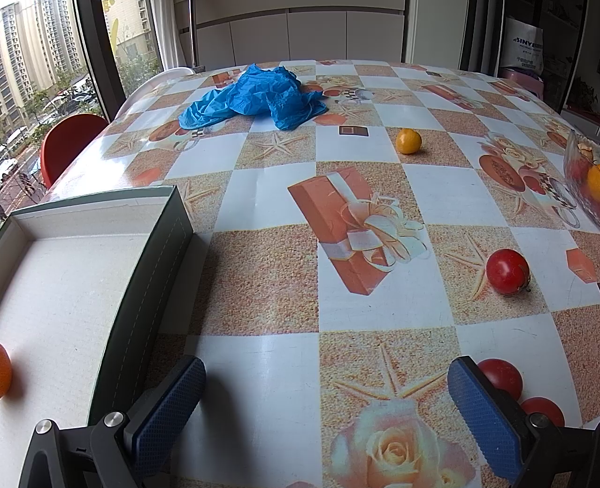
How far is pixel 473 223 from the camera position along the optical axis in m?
0.158

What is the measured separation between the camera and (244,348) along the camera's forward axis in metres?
0.119

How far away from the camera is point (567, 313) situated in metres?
0.107

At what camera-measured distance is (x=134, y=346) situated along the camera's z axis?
0.105 metres

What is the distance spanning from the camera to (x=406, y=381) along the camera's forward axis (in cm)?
10.1

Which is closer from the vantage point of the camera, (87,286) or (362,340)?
(362,340)

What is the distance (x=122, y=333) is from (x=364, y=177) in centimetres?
17.0

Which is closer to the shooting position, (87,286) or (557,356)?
(557,356)

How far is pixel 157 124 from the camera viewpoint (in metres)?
0.312

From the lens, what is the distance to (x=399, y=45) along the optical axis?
1172 millimetres

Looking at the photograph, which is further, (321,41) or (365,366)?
(321,41)

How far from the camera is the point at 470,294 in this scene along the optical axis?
125 millimetres

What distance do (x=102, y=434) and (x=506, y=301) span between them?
0.177 metres

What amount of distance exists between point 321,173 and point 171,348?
0.146 meters

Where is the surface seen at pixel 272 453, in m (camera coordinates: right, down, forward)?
(-0.012, 0.077, 0.087)

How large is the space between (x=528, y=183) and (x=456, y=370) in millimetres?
197

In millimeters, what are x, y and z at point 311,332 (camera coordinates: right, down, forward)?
(5, 38, 121)

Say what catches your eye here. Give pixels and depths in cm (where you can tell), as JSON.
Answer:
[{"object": "white-lined box", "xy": [65, 292]}, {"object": "slick patterned worktop", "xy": [266, 358], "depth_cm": 11.5}]
